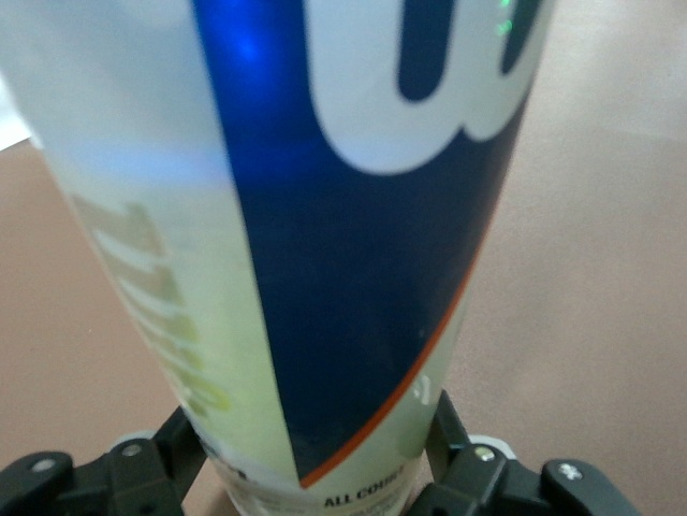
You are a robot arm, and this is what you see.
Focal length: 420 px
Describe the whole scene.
A close-up shows a blue, white and pale green printed container, narrowing toward the bottom, held by or positioned between two black gripper fingers with visible screws. An orange line edges the dark blue area, and part of a large white letter shows at the top. The background is a plain brownish surface.
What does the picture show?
It shows a printed container with a dark blue panel and large white lettering, seen up close between the black jaws of a gripper over a brownish surface.
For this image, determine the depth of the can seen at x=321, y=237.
roughly 2.5 in
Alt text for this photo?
Close-up of a blue, white and pale green container between black gripper fingers.
